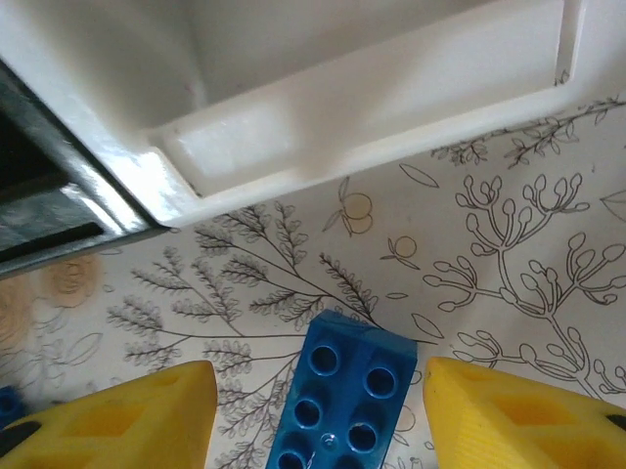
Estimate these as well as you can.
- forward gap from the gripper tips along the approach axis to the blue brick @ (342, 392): 0.3 in.
